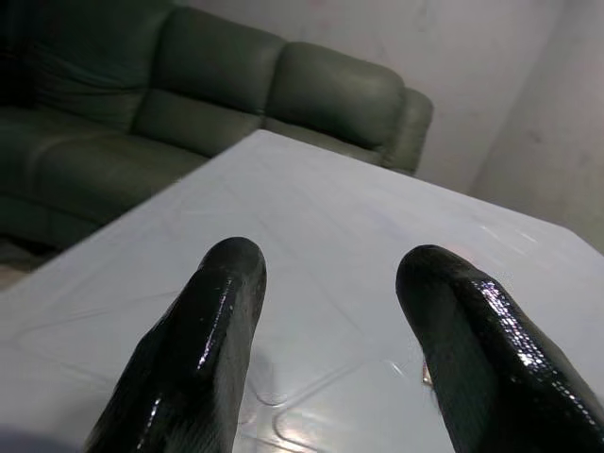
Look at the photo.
<question>quick check: pixel <430, 270> or pixel <290, 270> closer to cam?
(1) pixel <290, 270>
(2) pixel <430, 270></question>
<answer>2</answer>
<question>From the camera, how far is pixel <33, 336>?
(1) 8 inches
(2) 4 inches</question>
<answer>1</answer>
<question>need distance pixel <430, 270> to pixel <253, 218>
(1) 20 inches
(2) 10 inches
(3) 14 inches</question>
<answer>3</answer>
